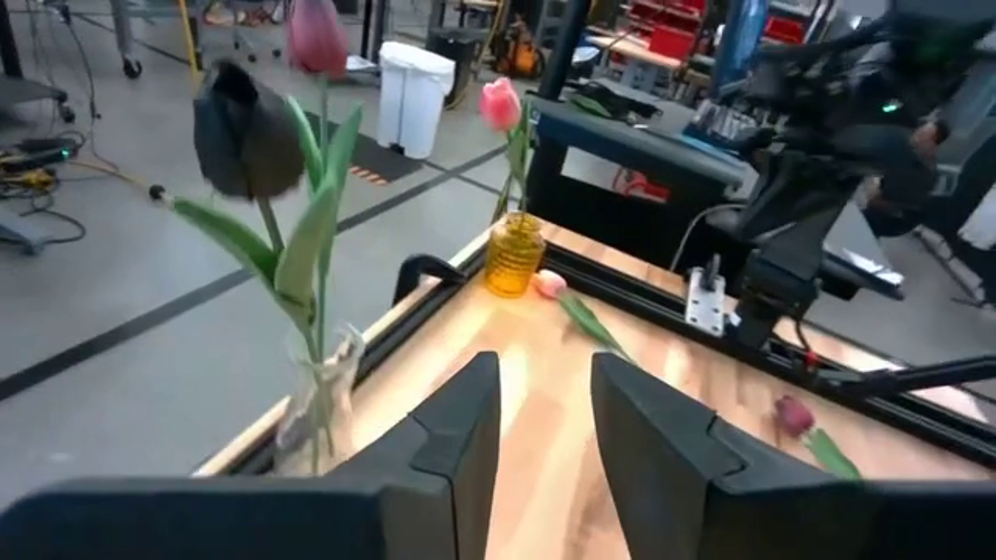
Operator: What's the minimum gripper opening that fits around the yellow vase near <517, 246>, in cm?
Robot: It's about 6.9 centimetres across.
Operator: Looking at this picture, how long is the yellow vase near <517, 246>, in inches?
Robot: Estimated 4.3 inches.
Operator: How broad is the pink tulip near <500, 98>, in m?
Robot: Just about 0.033 metres.
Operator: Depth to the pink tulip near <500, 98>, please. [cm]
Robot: That's 42.5 centimetres.
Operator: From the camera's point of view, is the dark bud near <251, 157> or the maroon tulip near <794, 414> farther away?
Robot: That's the maroon tulip.
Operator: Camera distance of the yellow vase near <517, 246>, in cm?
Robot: It's about 63.0 centimetres away.
